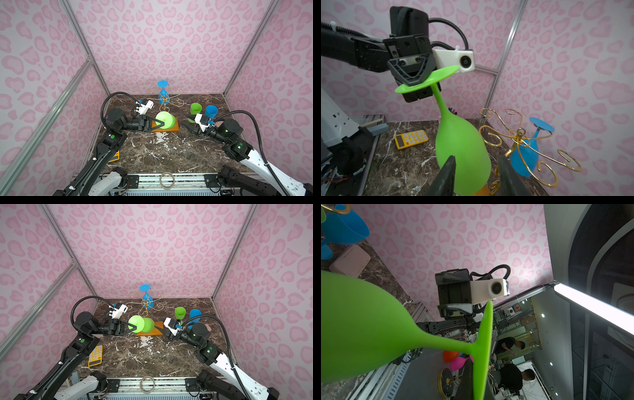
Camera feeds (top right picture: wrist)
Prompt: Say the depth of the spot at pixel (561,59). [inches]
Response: Close to 22.2 inches.

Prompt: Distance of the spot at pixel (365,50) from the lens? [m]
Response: Around 0.223 meters.

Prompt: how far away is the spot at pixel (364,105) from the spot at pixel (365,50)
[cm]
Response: Estimated: 54.3 centimeters.

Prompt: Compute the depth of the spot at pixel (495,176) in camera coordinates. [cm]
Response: That's 53.1 centimeters.

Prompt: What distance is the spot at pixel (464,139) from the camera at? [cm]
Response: 15.0 centimeters from the camera.

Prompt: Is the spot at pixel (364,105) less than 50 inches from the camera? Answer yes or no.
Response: yes

